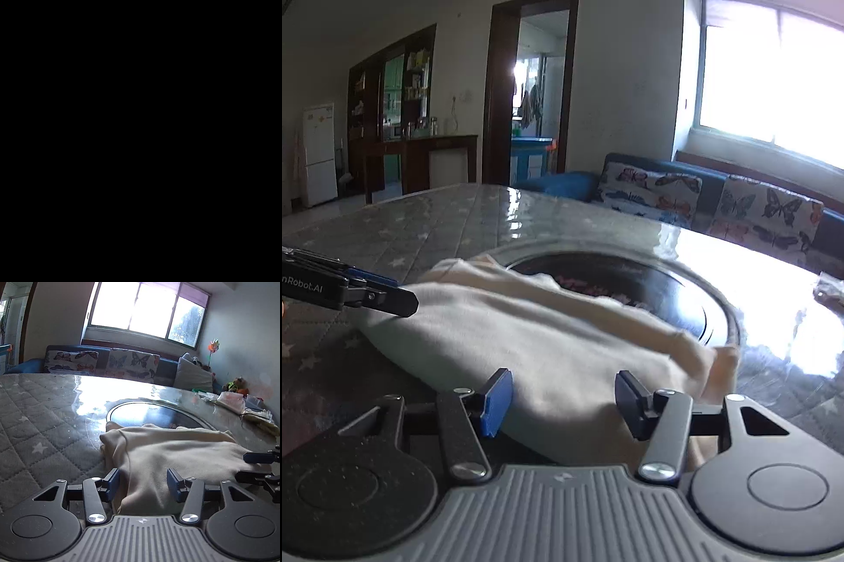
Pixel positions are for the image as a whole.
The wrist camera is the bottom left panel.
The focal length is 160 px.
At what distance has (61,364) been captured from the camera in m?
1.530

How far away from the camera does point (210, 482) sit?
0.162m

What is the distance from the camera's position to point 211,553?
3.5cm

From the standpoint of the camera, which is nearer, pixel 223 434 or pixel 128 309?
pixel 223 434

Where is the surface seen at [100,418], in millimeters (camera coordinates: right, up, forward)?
(-78, 7, 308)

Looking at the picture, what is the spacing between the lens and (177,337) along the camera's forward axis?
270.7 cm

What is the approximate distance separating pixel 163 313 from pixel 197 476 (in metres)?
3.077

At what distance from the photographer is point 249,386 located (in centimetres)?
173.3

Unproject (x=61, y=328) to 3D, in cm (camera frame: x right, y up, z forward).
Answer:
(-96.4, 116.9, 156.4)

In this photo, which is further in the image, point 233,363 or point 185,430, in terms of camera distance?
point 233,363

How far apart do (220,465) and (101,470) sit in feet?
0.511

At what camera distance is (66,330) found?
5.263 feet

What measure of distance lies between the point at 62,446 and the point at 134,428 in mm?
109

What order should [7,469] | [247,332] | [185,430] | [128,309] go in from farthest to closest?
[128,309] > [247,332] > [185,430] > [7,469]

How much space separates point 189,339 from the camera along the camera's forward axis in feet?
9.083

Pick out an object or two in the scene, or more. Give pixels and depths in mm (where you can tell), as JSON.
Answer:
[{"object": "grey star-quilted table", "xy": [24, 420], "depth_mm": 241}, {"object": "cream garment", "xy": [175, 451], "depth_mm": 215}, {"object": "dark round glass disc", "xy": [148, 413]}]

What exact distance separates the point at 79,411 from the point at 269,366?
7.008 feet

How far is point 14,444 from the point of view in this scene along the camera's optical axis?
18.2 centimetres
